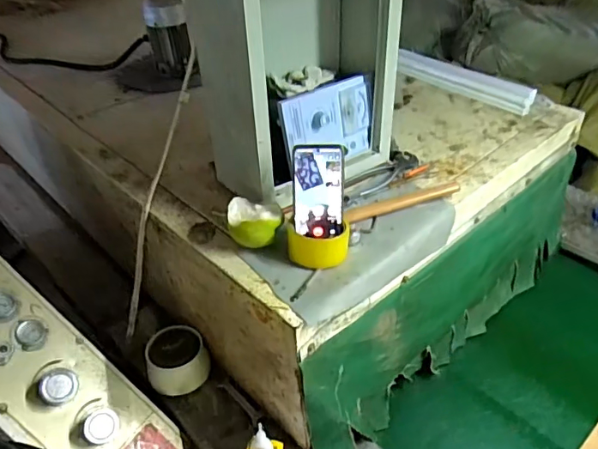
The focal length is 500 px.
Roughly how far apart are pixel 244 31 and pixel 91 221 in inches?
32.18

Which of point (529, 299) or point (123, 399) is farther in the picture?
point (529, 299)

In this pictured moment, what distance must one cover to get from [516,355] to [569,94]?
1653 mm

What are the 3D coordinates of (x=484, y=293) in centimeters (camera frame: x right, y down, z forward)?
(41.3, 15.3, 110.5)

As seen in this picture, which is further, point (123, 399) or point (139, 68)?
point (139, 68)

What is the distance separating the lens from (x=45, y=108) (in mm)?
1306

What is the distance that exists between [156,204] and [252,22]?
1.309 ft

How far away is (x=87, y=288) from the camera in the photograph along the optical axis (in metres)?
1.276

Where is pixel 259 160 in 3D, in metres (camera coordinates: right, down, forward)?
(-0.062, -0.101, 0.796)

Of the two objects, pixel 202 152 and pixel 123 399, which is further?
pixel 202 152

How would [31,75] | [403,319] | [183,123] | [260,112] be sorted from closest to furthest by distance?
[260,112]
[403,319]
[183,123]
[31,75]

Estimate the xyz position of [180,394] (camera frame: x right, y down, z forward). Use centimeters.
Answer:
(-23.0, 33.0, 98.2)

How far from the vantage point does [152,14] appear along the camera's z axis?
53.67 inches

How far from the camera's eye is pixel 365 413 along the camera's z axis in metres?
0.910

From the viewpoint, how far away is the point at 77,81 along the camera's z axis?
1.436 m

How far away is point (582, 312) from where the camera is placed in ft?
3.940

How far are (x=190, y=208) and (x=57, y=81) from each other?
2.640 feet

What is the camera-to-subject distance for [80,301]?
4.124ft

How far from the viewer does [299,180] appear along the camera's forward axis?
756 mm

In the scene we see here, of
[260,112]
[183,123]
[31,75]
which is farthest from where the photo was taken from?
[31,75]

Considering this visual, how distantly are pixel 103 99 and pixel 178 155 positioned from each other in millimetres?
416

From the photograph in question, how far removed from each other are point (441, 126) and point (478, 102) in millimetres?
150

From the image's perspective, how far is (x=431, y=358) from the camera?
1.022 meters
